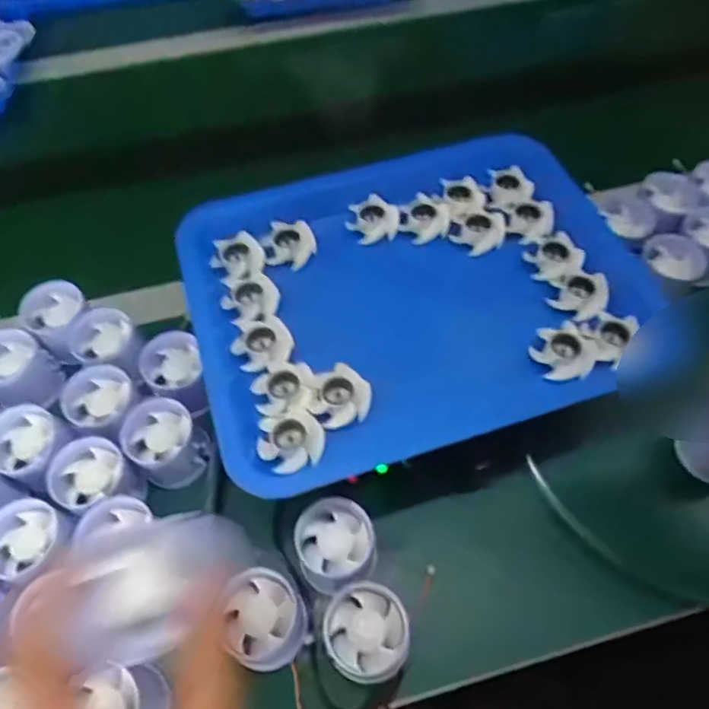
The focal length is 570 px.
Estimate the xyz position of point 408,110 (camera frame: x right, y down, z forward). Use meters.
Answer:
(0.088, -0.396, 0.922)

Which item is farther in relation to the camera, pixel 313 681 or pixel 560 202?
pixel 560 202

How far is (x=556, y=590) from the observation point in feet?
1.334

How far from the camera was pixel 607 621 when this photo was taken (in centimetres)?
40.0

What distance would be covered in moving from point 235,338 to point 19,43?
1.952 ft

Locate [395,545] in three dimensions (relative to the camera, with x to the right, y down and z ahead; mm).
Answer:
(30, 141, 419)

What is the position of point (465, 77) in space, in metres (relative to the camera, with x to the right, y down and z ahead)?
(0.169, -0.423, 0.869)

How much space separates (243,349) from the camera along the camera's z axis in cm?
41.5

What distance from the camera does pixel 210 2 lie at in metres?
0.826

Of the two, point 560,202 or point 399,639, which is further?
point 560,202

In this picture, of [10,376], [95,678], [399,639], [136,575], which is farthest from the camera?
[10,376]

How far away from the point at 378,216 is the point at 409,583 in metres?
0.294

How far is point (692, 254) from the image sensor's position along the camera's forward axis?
50.3 centimetres

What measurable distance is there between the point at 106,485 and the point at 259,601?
0.469 feet

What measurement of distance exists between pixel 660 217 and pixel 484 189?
0.171 m

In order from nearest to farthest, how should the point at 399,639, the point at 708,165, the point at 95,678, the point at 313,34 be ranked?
1. the point at 95,678
2. the point at 399,639
3. the point at 708,165
4. the point at 313,34

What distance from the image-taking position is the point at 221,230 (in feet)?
1.544

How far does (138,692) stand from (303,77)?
91.4cm

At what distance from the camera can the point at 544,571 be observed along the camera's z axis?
409 mm

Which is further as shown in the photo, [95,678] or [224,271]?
[224,271]

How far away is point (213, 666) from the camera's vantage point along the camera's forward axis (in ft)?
0.737

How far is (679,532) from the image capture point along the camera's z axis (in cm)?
42.7

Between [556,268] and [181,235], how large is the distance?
0.300m
